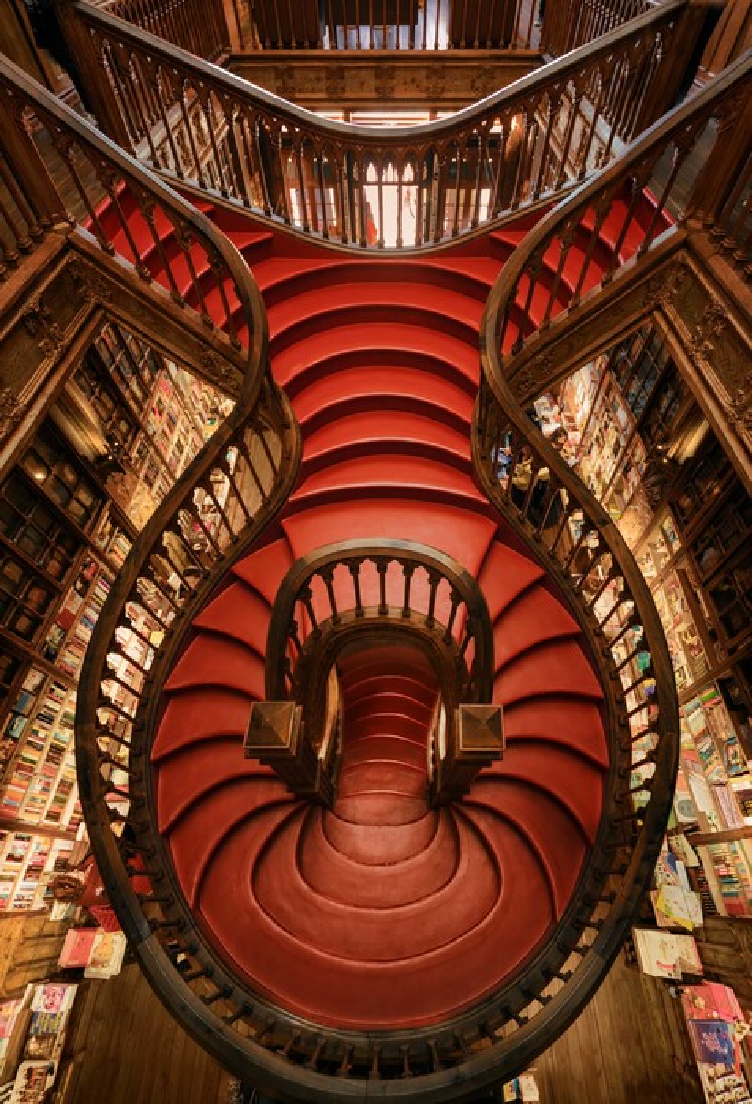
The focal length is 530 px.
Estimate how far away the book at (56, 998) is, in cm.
413.3
